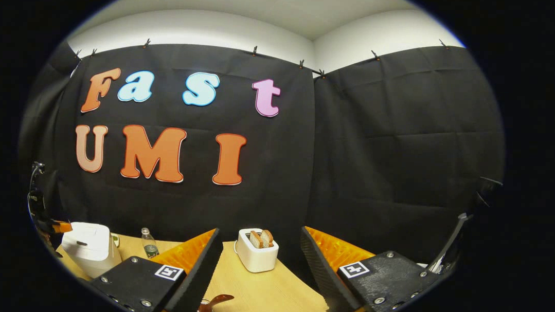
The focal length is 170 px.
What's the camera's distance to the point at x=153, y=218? Close to 627 mm.
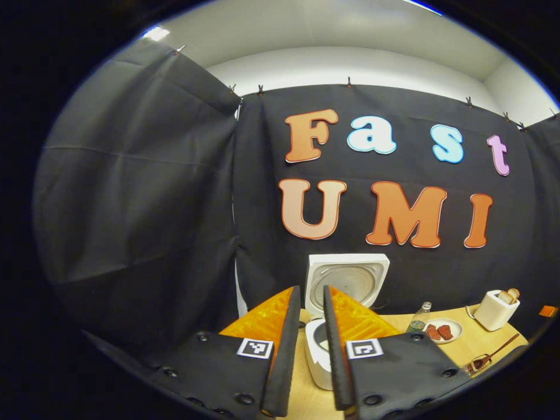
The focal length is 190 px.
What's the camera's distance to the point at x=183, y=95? Close to 585 mm.
